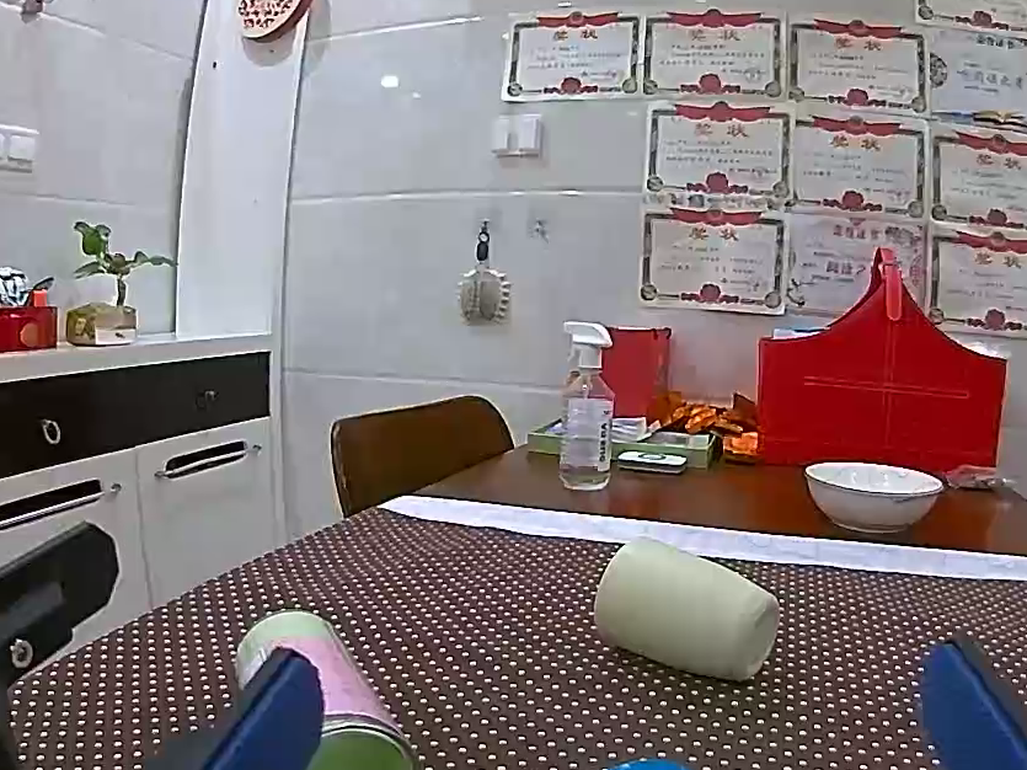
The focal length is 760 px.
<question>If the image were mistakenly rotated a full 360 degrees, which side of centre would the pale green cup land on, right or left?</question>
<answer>Right</answer>
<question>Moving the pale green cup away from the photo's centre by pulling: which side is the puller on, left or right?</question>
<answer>Right</answer>
